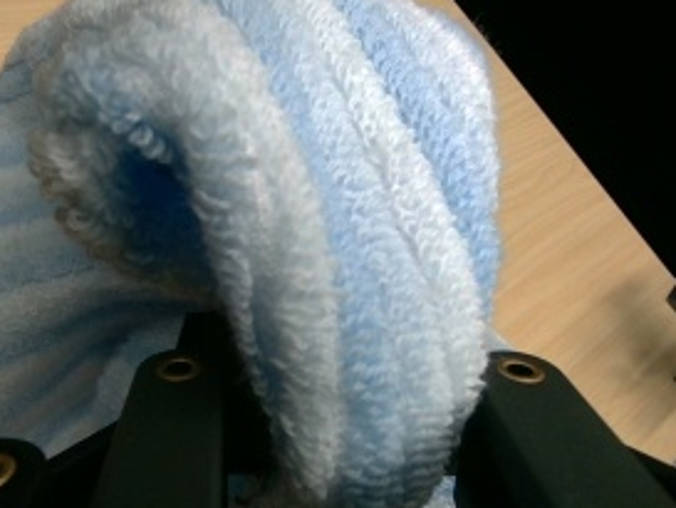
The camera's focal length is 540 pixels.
Prompt: I want the one farther from the camera, the spot at pixel [546, 437] or the spot at pixel [546, 167].
Response: spot at pixel [546, 167]

Prompt: I want the one farther from the camera, the spot at pixel [474, 504] or the spot at pixel [513, 100].
Response: spot at pixel [513, 100]

Prompt: Has the towel at [266, 239] got more than 0.1 meters of space between it and the camera?
Response: no

Prompt: Please tell me the depth of the spot at pixel [345, 370] as seen from the camera. Report lengths in meters. A rough figure will do.
Response: 0.06

Prompt: The spot at pixel [300, 144] is how far from the camera (meters)? A rough figure will do.
Response: 0.06

Prompt: What's the range from the camera to the spot at pixel [466, 370] (meters)? A rough figure will do.
Response: 0.07

